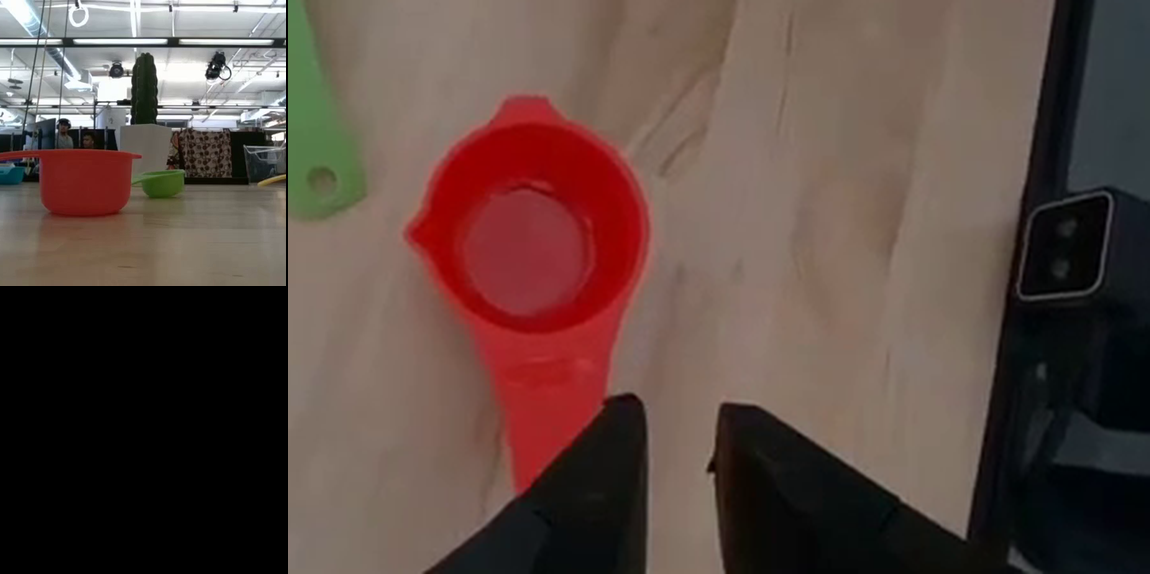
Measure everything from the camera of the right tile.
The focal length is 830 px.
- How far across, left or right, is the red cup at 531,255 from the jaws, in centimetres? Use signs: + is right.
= -4.3
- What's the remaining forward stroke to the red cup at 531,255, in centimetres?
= 20.6
